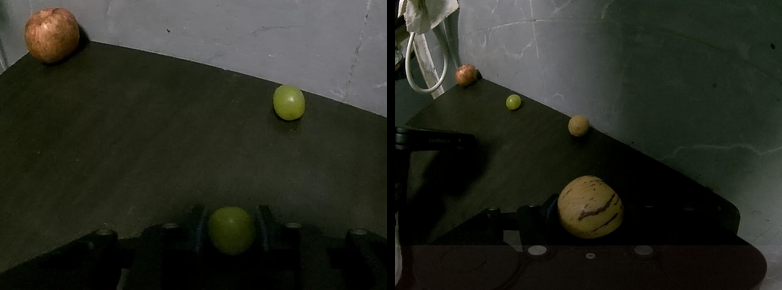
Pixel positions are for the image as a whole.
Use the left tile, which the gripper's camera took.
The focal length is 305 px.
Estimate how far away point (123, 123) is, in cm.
22.5
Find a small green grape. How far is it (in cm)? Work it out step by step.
Location: (231, 231)
Edges: (231, 206), (231, 256)
Size in pixels = 256 − 206 = 50 px
Physical size ≈ 2.5 cm
Distance = focal length × physical size ÷ size in pixels = 305 × 2.5 ÷ 50 = 15.2 cm
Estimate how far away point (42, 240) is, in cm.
15.6
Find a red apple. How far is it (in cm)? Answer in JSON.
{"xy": [53, 33], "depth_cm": 25.5}
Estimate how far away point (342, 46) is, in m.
0.21
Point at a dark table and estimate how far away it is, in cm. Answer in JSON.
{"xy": [96, 141], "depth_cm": 21.2}
